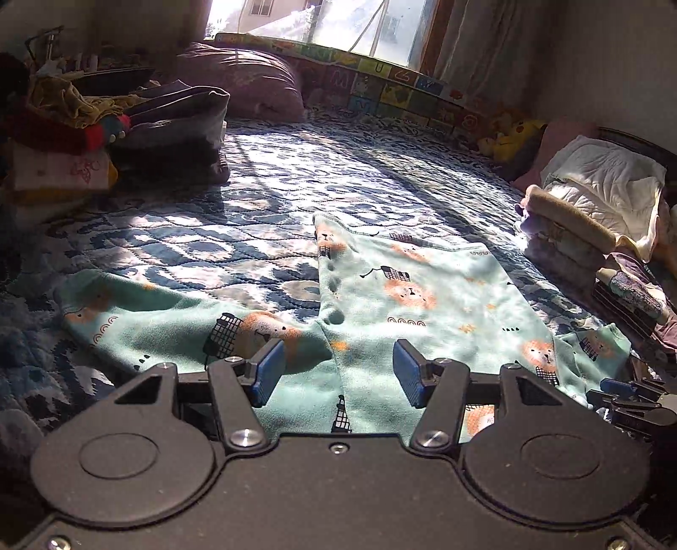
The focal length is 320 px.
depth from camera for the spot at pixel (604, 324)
Its depth is about 45.7cm.

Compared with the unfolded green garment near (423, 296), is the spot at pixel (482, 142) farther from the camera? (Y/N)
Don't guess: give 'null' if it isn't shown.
Y

